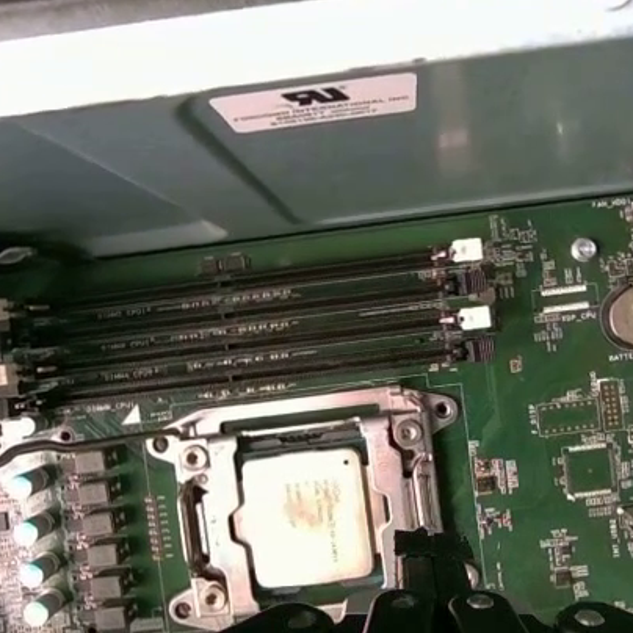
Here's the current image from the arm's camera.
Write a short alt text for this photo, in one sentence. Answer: A black gripper reaches over a green motherboard with a processor and memory slots inside a metal case.
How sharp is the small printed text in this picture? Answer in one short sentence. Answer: The small printed text is blurry and mostly hard to read.
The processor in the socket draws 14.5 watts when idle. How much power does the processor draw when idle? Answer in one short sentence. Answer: The processor draws 14.5 watts when idle.
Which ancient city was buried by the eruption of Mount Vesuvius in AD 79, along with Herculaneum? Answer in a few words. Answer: The Roman city of Pompeii
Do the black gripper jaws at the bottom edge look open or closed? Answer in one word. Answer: Closed
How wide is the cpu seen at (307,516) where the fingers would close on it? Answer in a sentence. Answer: Measured across, the cpu seen at (307,516) comes to 4.4 cm.
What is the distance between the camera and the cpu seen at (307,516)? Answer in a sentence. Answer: The range from the camera to the cpu seen at (307,516) is 19.7 cm.
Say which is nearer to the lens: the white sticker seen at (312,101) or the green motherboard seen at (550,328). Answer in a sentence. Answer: Of the white sticker seen at (312,101) and the green motherboard seen at (550,328), the shallower in depth is the white sticker.
